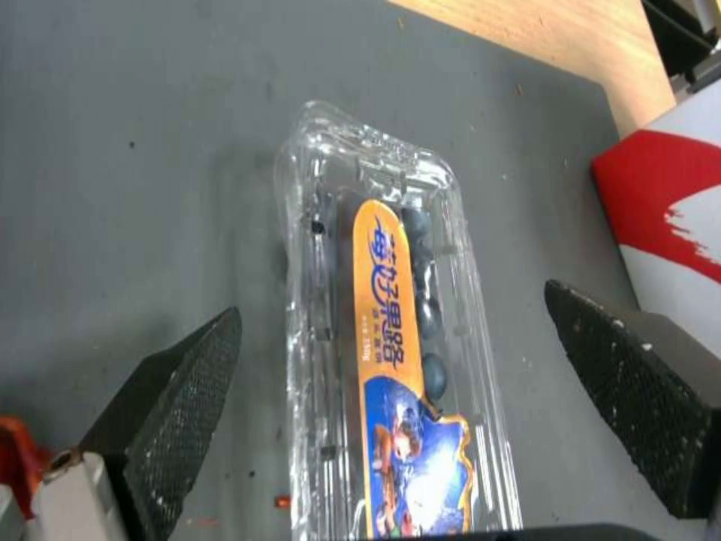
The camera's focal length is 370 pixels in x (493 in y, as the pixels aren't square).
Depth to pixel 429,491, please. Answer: 15.8 cm
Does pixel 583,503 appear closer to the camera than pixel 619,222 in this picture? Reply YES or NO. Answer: YES
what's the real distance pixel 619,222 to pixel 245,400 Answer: 35.5 cm
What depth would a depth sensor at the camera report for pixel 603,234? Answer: 33.8 cm
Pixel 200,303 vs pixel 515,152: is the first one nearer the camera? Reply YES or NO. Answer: YES
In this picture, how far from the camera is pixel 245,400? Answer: 15.5 cm
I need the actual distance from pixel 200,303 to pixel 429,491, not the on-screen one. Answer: 11.6 cm
